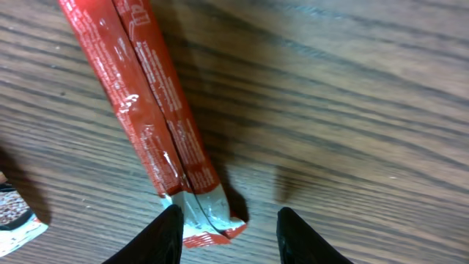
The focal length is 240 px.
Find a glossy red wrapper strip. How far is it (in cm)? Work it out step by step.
Pixel: (147, 99)
Edge pixels: (125, 131), (185, 100)
Size in the image = sqrt((185 - 125)**2 + (131 - 100)**2) = 68 px
True size ~ 2.5 cm
Distance = focal length * true size / size in the image = 240 * 2.5 / 68 = 8.8 cm
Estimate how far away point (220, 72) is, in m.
0.086
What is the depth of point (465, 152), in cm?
9.3
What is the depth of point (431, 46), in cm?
8.0
